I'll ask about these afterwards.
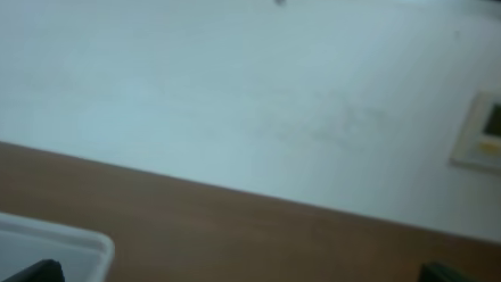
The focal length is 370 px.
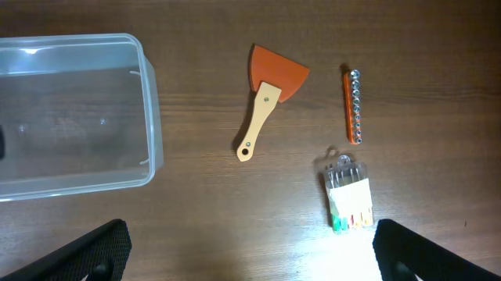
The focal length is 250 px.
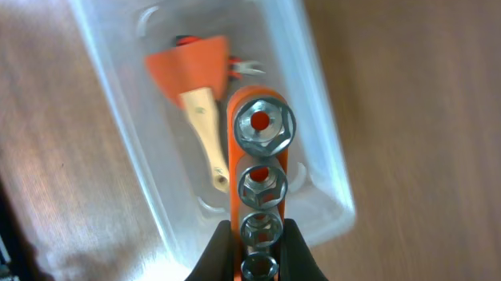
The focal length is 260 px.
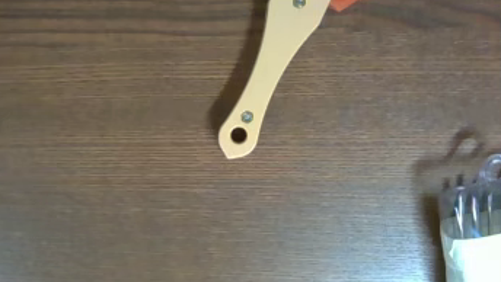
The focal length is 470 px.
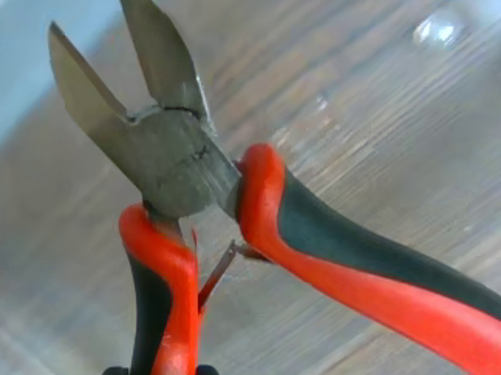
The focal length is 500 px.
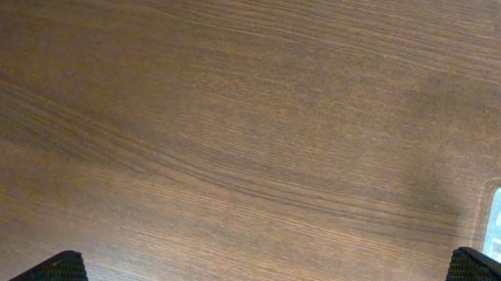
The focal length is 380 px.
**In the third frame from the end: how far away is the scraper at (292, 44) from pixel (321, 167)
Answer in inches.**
3.3 inches

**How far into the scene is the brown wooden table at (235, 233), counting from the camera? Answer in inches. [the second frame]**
16.5 inches

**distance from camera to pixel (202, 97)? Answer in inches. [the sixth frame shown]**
15.8 inches

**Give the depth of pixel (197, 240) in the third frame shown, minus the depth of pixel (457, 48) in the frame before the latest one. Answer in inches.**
6.2 inches

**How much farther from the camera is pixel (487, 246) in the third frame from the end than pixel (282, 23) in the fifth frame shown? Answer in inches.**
4.7 inches

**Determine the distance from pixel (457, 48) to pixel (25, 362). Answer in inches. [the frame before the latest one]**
8.2 inches

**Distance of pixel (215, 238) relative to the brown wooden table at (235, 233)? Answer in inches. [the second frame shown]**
1.3 inches

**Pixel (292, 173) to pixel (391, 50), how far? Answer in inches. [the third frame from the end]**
4.0 inches

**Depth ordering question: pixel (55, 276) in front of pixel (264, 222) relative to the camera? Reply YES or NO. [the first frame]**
YES

